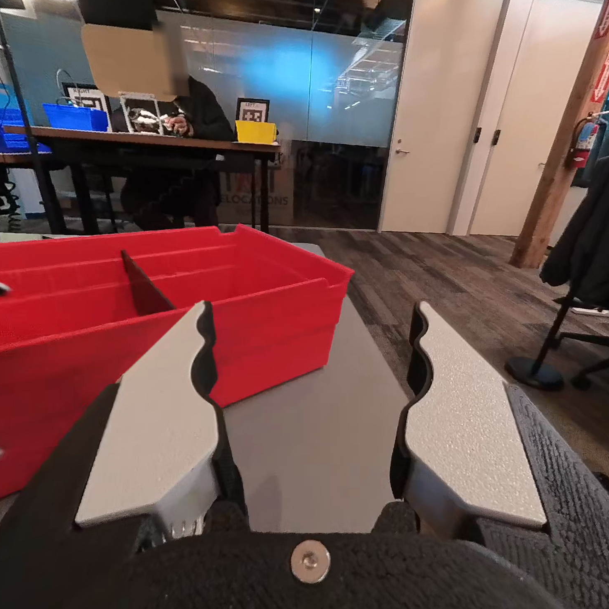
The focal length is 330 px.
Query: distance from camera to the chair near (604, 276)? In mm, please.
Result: 1406 millimetres
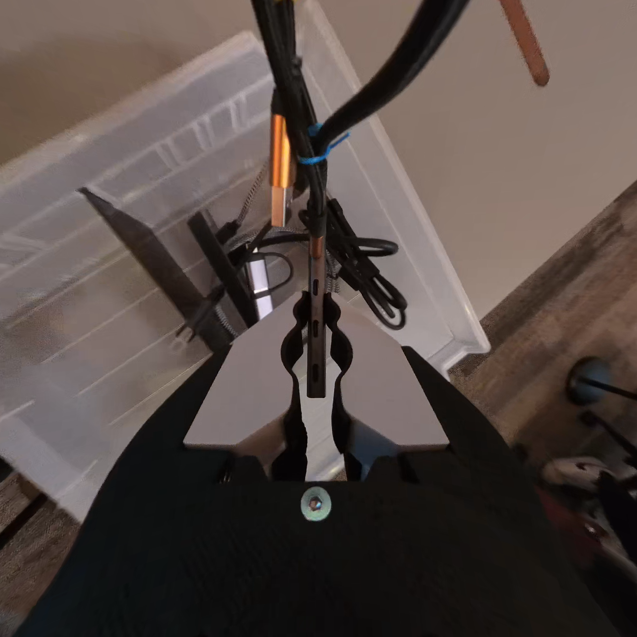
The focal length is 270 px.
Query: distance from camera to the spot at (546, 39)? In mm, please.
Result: 262 millimetres
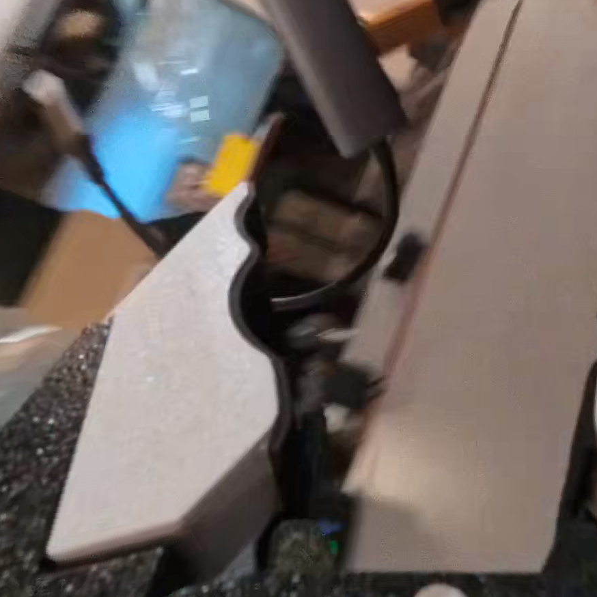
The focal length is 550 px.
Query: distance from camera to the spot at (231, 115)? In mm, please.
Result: 4021 millimetres
